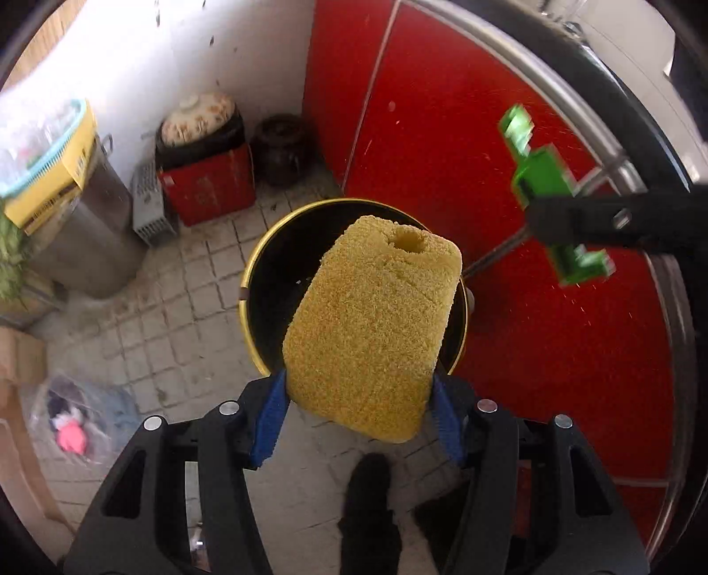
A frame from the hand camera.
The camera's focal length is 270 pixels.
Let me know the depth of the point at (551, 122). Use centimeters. approx. 18.6 centimeters
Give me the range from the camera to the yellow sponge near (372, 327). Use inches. approx. 4.2 inches
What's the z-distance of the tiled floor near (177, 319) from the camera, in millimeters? approx. 691 millimeters
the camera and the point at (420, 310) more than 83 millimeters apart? yes
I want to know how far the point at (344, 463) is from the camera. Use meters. approx. 0.659 meters
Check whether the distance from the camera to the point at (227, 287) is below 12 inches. no
